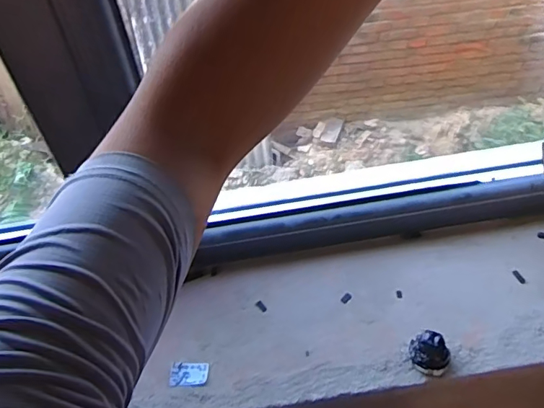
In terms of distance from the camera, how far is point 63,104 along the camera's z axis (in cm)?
51.2

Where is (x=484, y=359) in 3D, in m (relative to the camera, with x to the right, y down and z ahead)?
(0.277, 0.203, 0.638)

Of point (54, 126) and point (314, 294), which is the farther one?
point (314, 294)

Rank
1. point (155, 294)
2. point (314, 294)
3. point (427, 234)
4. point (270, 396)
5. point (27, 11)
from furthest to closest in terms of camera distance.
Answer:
point (427, 234) > point (314, 294) > point (270, 396) > point (27, 11) > point (155, 294)

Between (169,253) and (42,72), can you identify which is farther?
(42,72)

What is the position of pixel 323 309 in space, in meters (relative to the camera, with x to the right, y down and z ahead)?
(0.074, 0.151, 0.701)

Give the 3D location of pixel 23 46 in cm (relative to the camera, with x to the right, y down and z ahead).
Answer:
(-24.0, -15.2, 47.2)

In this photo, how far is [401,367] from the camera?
2.096 ft

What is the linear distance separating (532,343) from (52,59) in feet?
2.191

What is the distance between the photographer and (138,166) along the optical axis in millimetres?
283

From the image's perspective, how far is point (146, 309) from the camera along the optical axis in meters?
0.258

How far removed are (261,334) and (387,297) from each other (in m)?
0.190

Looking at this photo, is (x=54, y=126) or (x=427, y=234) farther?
(x=427, y=234)

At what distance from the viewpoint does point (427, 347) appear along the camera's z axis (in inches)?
24.50

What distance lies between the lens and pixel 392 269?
74.4cm

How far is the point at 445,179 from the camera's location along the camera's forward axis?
2.489 feet

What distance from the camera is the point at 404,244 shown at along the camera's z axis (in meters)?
0.785

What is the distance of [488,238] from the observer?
2.557 feet

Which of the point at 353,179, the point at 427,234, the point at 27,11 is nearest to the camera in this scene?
the point at 27,11

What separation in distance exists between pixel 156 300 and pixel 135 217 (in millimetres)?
46

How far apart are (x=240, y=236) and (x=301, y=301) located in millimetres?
131

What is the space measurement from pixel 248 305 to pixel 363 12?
496 millimetres

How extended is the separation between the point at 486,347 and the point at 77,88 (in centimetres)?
59.2
